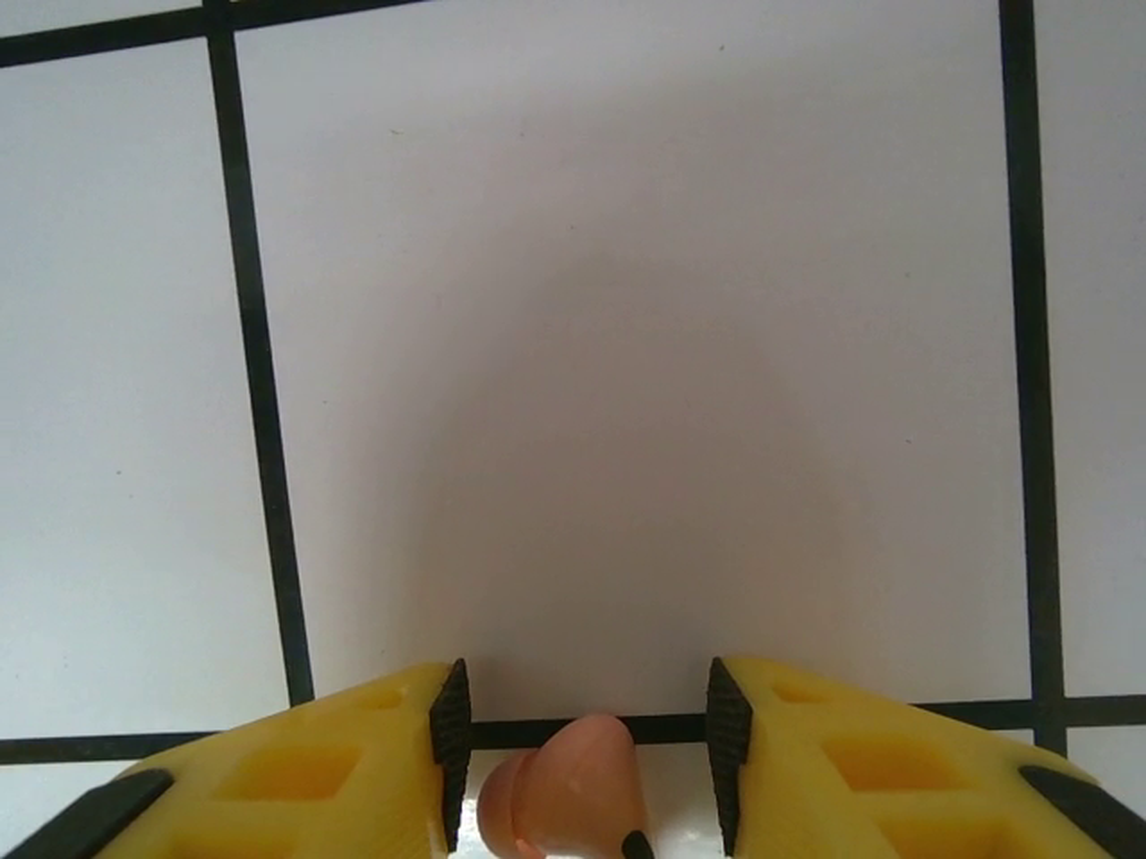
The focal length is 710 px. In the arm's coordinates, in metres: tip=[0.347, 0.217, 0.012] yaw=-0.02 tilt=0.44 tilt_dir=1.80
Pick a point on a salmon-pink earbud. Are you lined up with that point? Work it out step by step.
Salmon-pink earbud: at (563, 797)
Where the gripper would land: (588, 697)
Gap right in the picture ≈ -0.002 m
Gap up in the picture ≈ -0.009 m
Picture right, in the arm's axes = (cos(yaw), sin(yaw)) = (cos(-0.02), sin(-0.02)) = (1.000, -0.020)
Picture up, in the arm's axes = (-sin(yaw), cos(yaw)) = (0.020, 1.000)
Move = gap right × picture right + gap up × picture up = -0.002 × (1.000, -0.020) + (-0.009) × (0.020, 1.000) = (-0.002, -0.009) m
Goal = tip + move = (0.347, 0.217) + (-0.002, -0.009) = (0.345, 0.208) m
Length of the move = √((-0.002)² + (-0.009)²) = 0.009 m
Lined up (within 0.02 m)? 0.009 < 0.02, so yes
